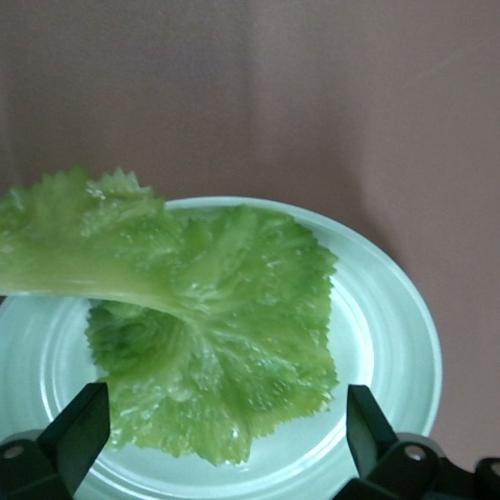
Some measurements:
### How far above or below the gripper's pointing line does the plate at (33, 367) sit in the in-hand camera? [millimeters]
15 millimeters up.

### left shift needed to align gripper with the plate at (33, 367)? True or false?
True.

### Looking at this photo, what's the depth of the plate at (33, 367)? [millimeters]
167 millimeters.

